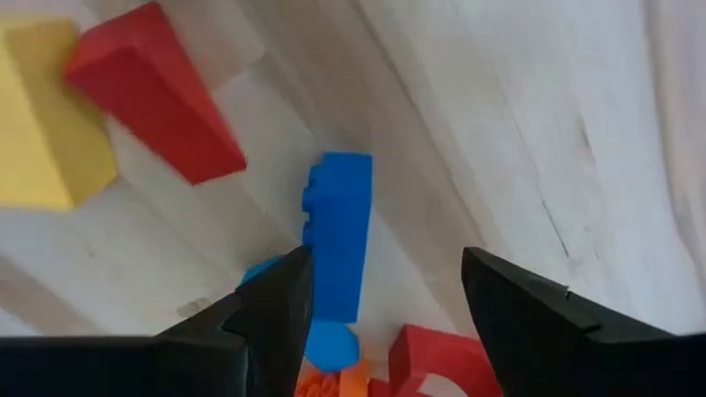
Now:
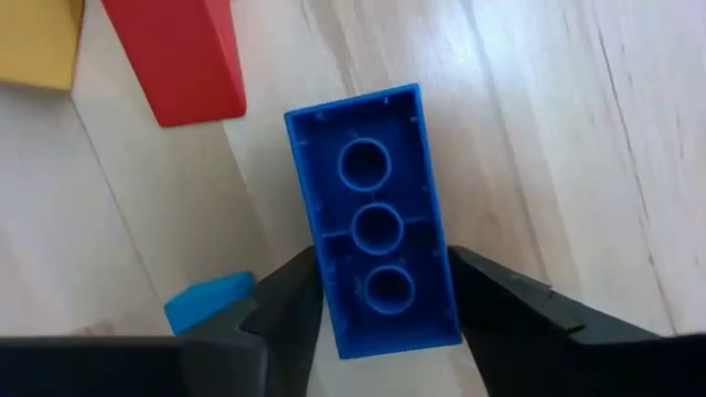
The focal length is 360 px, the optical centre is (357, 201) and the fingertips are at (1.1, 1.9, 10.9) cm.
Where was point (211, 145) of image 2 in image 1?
[231, 189]
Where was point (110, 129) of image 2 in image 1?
[159, 191]
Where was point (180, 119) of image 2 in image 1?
[205, 178]
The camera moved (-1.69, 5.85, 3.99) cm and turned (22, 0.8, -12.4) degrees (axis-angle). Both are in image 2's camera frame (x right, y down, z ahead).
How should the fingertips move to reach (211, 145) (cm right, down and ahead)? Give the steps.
In image 1: (231, 189)
Lens distortion: small
With the camera's turn undone = (231, 189) rotated by (-22, -0.8, 12.4) degrees = (209, 302)
Disparity in y = 302 − 145 = 157 px
Pixels from centre = 302 − 201 = 101 px
Depth = (focal length × move down − pixels from centre × move ahead) ÷ disparity = (360 × 5.85 − 101 × 3.99) ÷ 157 = (2106 − 402.99) ÷ 157 = 1703.01 ÷ 157 = 10.8 cm
Right of the camera = (x − centre x) × depth ÷ focal length = (211 − 357) × 10.8 ÷ 360 = -4.4 cm
Down from the camera = (y − centre y) × depth ÷ focal length = (145 − 201) × 10.8 ÷ 360 = -1.7 cm
Offset = (right, down, depth) − fingertips = (-4.4, -1.7, 10.8) − (1.1, 1.9, 10.9) = (-5.5, -3.6, -0.1) cm
Between the fingers? no
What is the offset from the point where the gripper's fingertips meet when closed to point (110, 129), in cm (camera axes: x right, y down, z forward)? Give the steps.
In image 1: (159, 191)
Lens distortion: small
With the camera's turn undone = (159, 191) rotated by (-22, -0.8, 12.4) degrees = (136, 287)
Disparity in y = 287 − 129 = 158 px
Pixels from centre = 287 − 201 = 86 px
Depth = (focal length × move down − pixels from centre × move ahead) ÷ disparity = (360 × 5.85 − 86 × 3.99) ÷ 158 = (2106 − 343.14) ÷ 158 = 1762.86 ÷ 158 = 11.2 cm
Right of the camera = (x − centre x) × depth ÷ focal length = (110 − 357) × 11.2 ÷ 360 = -7.7 cm
Down from the camera = (y − centre y) × depth ÷ focal length = (129 − 201) × 11.2 ÷ 360 = -2.2 cm
Offset = (right, down, depth) − fingertips = (-7.7, -2.2, 11.2) − (1.1, 1.9, 10.9) = (-8.8, -4.1, 0.3) cm
Between the fingers? no
